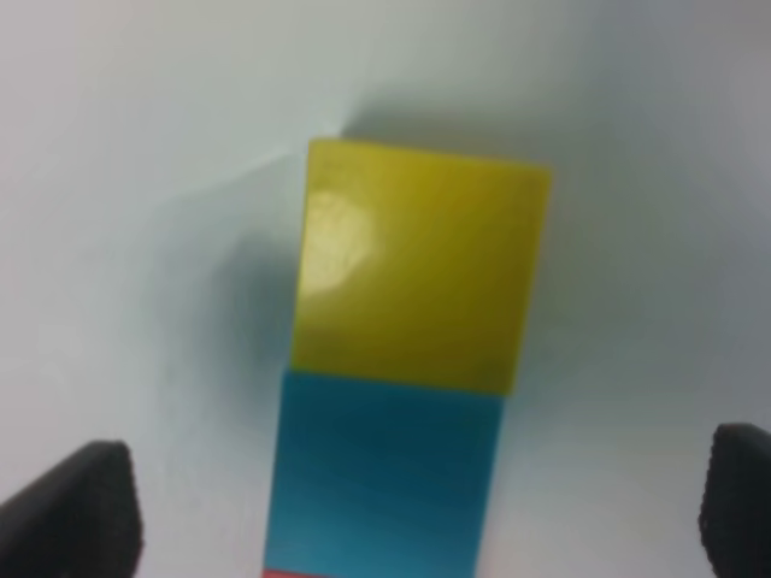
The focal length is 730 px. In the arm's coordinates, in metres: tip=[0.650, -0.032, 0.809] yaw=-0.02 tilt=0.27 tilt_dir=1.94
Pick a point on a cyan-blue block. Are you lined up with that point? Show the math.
Cyan-blue block: pixel (383, 464)
Going straight down, the gripper lands at: (405, 455)
Offset right in the picture: about -0.003 m
Offset up in the picture: about -0.002 m
Picture right, in the arm's axes = (cos(yaw), sin(yaw)) = (cos(-0.02), sin(-0.02)) = (1.000, -0.020)
Picture up, in the arm's axes = (-sin(yaw), cos(yaw)) = (0.020, 1.000)
Move = offset right * picture right + offset up * picture up = -0.003 * (1.000, -0.020) + (-0.002) * (0.020, 1.000) = (-0.003, -0.002) m
New position = tip + move = (0.650, -0.032) + (-0.003, -0.002) = (0.647, -0.034) m
Distance to move = sqrt((-0.003)^2 + (-0.002)^2) = 0.004 m
Lined up (within 0.02 m)? 0.004 < 0.02, so yes
